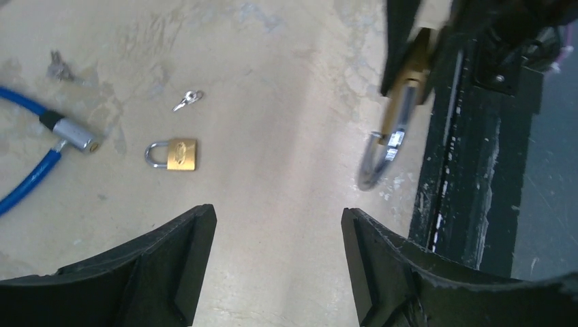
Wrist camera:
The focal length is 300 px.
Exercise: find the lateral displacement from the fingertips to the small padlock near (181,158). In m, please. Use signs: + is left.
0.122
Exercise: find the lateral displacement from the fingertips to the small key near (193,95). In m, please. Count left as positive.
0.116
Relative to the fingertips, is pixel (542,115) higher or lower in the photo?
higher
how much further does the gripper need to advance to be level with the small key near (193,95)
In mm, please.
226
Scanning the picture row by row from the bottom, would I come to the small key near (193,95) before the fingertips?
no
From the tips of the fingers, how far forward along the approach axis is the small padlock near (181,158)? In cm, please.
15.3
